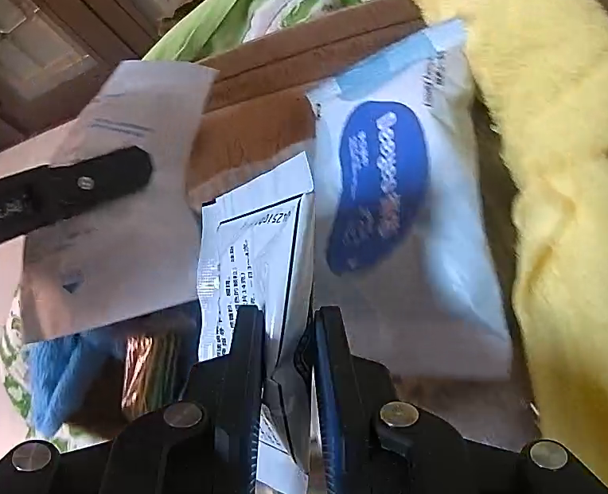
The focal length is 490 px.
Prompt: The white sachet at 259,275 and the wipes pack at 403,211: which of them is farther from the lens?
Response: the wipes pack

Prompt: Say the depth of the point at 36,250. Roughly is fine. Don't use digits.
Response: seven inches

Prompt: Using depth, how far is the wipes pack at 403,211 from the point at 122,417? Roughly is fine. Don't use digits.
Response: seven inches

Prompt: Need depth of the point at 354,439 from the camera. Roughly is fine. Don't use digits.
Response: three inches

